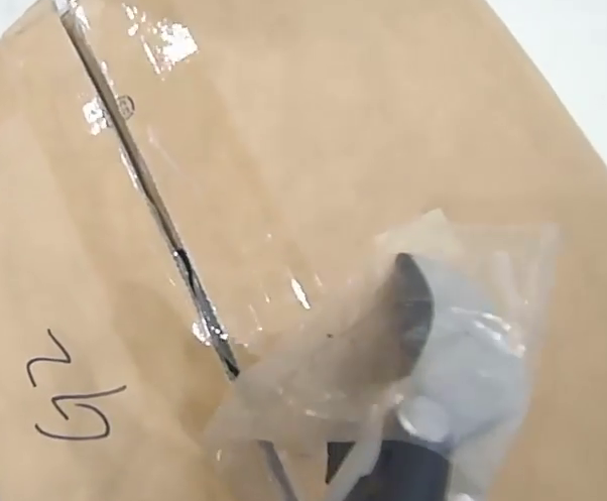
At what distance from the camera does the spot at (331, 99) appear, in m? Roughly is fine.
0.17 m
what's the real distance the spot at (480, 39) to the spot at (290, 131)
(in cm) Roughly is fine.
6 cm
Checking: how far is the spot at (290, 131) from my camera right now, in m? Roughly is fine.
0.17 m
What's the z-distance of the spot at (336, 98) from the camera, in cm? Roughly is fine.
16 cm
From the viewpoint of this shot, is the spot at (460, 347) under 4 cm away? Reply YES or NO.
NO
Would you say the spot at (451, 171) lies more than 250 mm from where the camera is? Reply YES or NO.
NO
